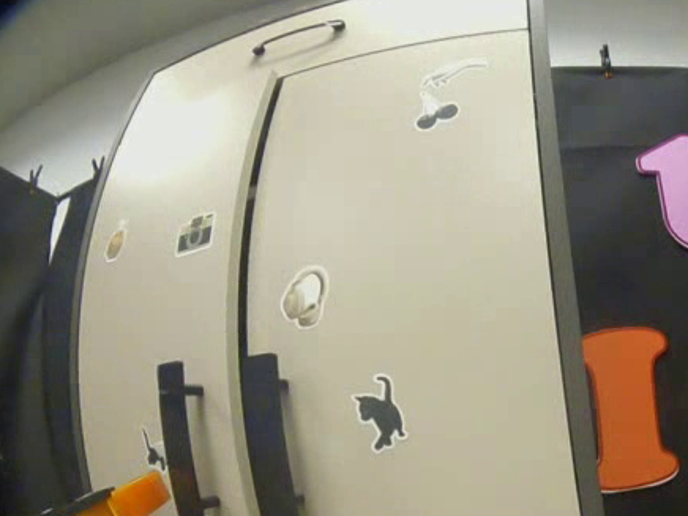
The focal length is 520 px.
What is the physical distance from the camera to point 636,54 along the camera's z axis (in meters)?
1.151

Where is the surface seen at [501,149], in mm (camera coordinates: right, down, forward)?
(118, -103, 395)

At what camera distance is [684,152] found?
2.641 feet

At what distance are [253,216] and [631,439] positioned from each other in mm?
736

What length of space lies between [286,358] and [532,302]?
0.203 metres

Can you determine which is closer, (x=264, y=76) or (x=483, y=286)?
(x=483, y=286)

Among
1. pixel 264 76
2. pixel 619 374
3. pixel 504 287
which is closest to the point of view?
pixel 504 287

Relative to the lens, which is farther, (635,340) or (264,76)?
(635,340)

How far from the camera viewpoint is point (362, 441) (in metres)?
0.363

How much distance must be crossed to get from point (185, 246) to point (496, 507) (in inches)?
15.53

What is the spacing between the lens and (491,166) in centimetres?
39.2

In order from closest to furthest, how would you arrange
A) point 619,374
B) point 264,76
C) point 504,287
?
point 504,287
point 264,76
point 619,374

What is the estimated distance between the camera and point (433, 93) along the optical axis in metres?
0.442

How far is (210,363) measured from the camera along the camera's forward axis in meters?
0.441

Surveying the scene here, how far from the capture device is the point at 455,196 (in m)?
0.395

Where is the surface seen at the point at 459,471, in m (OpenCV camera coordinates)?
(0.076, 0.172, 0.326)

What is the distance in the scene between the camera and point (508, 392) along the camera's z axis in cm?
32.9

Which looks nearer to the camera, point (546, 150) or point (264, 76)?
point (546, 150)

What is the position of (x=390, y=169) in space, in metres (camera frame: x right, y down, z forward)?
(0.034, -0.084, 0.427)

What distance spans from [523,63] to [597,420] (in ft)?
2.238

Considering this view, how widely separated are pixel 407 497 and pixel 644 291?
66.1cm

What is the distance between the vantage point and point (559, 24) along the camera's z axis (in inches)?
51.59

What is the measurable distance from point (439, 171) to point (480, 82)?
10.8 cm
